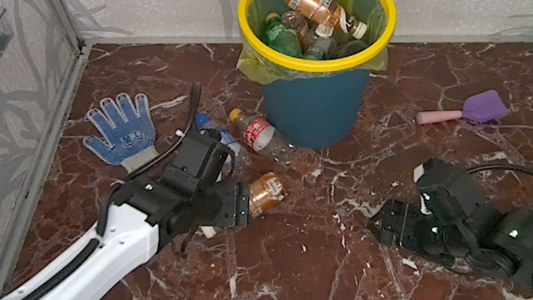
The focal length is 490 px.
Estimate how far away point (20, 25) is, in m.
1.055
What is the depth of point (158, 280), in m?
0.865
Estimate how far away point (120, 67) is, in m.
1.197
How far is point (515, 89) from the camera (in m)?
1.152
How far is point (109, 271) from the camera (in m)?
0.511
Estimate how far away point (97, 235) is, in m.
0.510
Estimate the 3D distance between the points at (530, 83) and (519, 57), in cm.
9.0
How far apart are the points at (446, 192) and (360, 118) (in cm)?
48.6
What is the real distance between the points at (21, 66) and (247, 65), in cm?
52.3
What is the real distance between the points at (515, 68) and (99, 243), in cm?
102.8
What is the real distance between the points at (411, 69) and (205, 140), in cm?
68.4
